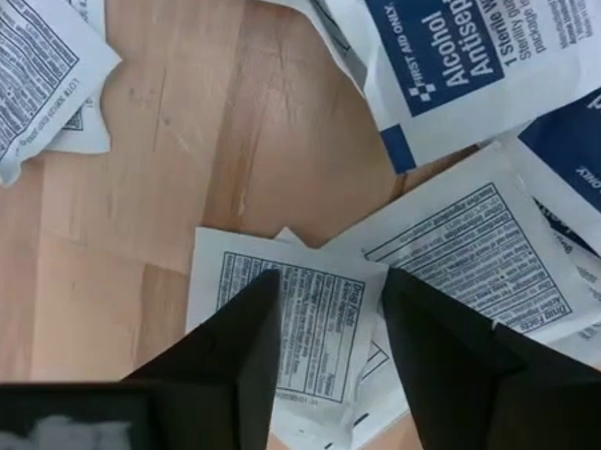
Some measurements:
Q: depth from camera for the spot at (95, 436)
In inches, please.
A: about 1.4 in
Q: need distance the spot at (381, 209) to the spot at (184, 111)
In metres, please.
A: about 0.052 m
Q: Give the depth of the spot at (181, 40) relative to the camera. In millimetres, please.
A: about 98 mm
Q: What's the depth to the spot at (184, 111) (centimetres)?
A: about 10.3 cm
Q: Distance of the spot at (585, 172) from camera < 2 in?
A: no
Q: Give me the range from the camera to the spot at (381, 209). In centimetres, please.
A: about 10.3 cm
